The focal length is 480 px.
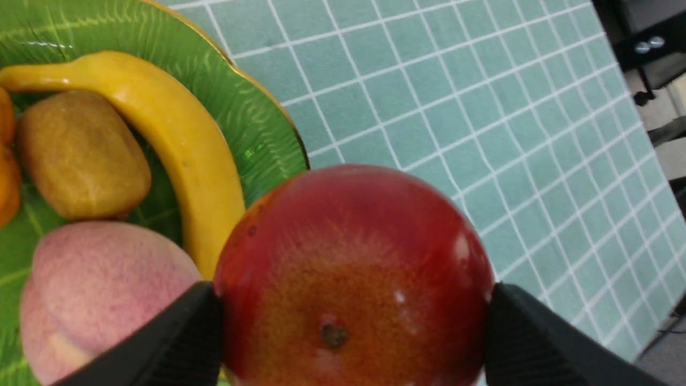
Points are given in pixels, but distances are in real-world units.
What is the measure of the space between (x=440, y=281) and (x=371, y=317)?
1.6cm

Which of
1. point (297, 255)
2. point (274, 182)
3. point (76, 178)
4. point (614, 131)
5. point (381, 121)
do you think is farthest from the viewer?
point (614, 131)

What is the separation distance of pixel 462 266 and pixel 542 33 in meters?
0.517

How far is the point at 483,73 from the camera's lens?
0.466 metres

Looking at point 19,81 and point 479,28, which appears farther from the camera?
point 479,28

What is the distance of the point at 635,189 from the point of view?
579 millimetres

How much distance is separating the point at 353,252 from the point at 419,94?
33.3cm

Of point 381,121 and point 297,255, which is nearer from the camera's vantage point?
point 297,255

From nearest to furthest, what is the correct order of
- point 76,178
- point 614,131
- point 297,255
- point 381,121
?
point 297,255 → point 76,178 → point 381,121 → point 614,131

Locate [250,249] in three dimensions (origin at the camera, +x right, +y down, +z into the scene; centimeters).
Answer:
(-2.1, 1.1, 10.8)

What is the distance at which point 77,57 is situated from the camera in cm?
25.3

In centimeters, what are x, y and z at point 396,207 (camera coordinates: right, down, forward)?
(1.1, 0.2, 10.7)

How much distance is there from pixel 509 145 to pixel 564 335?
0.400 metres

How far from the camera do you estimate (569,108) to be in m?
0.539

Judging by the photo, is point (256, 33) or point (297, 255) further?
point (256, 33)

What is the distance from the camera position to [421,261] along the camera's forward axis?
0.102m

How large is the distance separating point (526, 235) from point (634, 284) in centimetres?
18.1

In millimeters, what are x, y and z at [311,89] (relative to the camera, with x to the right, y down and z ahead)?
(-25, -80, 352)

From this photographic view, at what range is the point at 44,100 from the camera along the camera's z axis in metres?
0.224

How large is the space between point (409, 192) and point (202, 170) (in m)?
0.174

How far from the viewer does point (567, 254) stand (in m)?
0.475

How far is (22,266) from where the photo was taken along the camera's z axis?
0.231 m

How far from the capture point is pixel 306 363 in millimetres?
101
